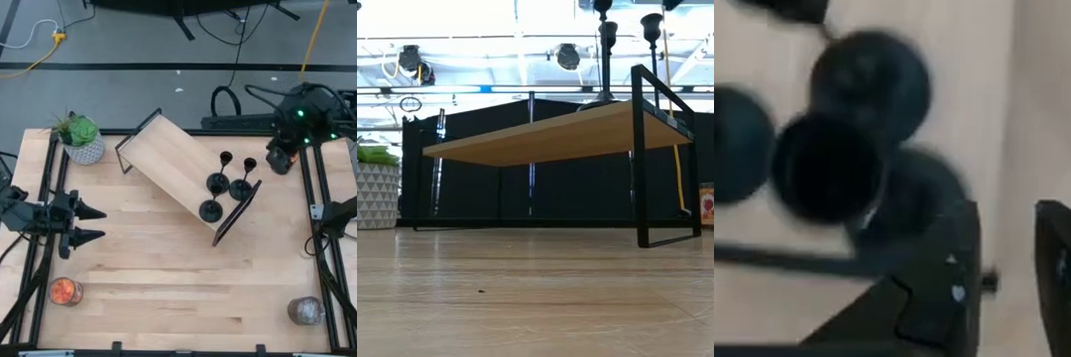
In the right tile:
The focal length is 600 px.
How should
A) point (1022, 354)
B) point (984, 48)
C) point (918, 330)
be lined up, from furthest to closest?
point (1022, 354) → point (984, 48) → point (918, 330)

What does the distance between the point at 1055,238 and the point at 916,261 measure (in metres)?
0.022

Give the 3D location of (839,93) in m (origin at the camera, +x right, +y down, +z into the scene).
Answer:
(-0.028, -0.046, 0.320)

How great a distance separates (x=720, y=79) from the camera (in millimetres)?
346

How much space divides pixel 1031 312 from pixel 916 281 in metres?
0.394

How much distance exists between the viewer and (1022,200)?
45.5 cm

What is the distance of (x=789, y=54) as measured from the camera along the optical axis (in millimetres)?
341

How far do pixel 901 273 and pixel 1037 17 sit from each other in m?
0.433

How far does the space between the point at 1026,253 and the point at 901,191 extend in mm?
184

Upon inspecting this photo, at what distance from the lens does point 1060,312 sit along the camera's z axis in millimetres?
86

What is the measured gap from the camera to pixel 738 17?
34.9 centimetres

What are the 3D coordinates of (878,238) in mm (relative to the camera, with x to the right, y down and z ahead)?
(-7, 30, 310)

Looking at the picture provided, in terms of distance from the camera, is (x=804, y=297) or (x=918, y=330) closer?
(x=918, y=330)

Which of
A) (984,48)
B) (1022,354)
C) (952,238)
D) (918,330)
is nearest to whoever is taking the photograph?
(918,330)

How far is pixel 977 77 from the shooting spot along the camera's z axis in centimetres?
32.4

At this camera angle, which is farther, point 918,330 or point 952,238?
point 952,238

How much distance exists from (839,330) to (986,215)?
0.257 metres

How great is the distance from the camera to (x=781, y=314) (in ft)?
1.554

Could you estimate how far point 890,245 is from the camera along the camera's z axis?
30.8 centimetres

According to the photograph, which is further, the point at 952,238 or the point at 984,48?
the point at 984,48

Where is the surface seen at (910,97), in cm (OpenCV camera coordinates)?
(1.0, -4.4, 31.8)

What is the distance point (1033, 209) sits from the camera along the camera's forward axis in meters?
0.453
